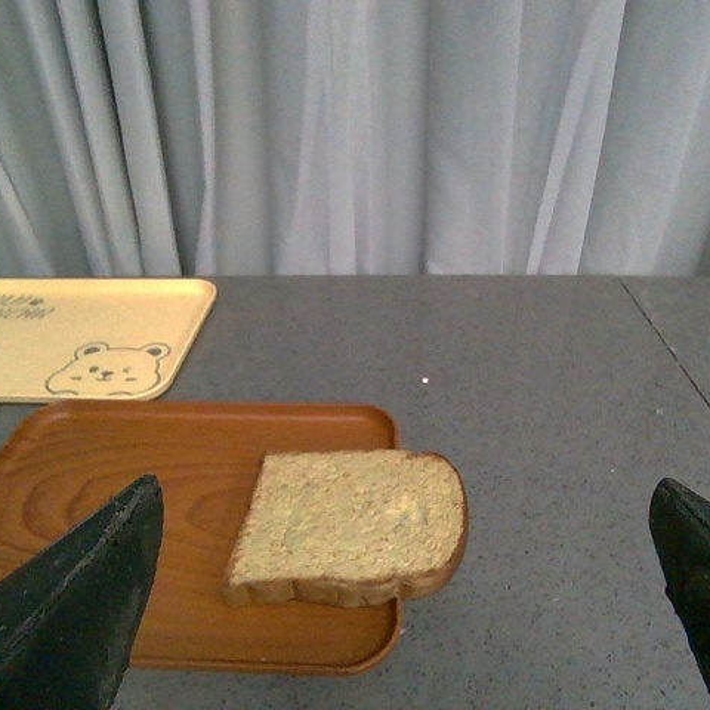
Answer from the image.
1. I need to know whether the brown wood-grain tray at 73,454 is less than 80 cm from the hand's fingertips. Yes or no?
yes
